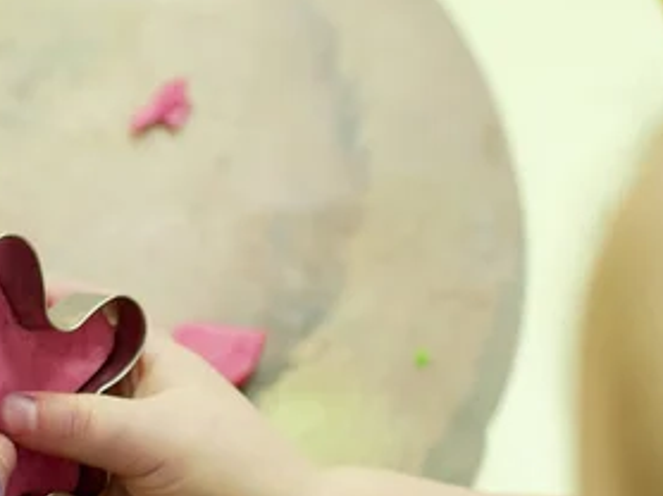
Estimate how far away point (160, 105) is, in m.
0.64
